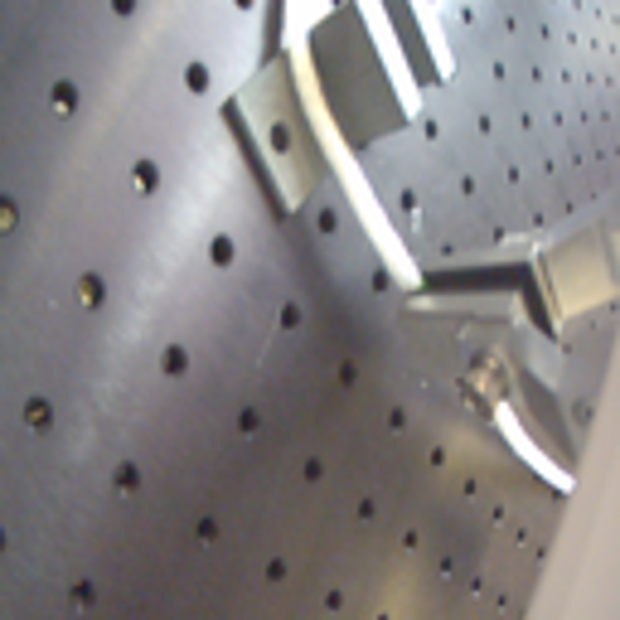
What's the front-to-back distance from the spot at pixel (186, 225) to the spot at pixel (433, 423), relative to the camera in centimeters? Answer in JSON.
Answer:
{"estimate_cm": 5.4}
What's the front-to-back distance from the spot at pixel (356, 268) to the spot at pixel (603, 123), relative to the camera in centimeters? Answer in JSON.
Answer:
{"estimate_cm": 11.1}
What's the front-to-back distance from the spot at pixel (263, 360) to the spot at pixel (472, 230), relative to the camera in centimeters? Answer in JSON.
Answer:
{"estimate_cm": 5.2}
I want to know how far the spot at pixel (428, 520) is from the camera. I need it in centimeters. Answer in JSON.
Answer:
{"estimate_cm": 17.8}
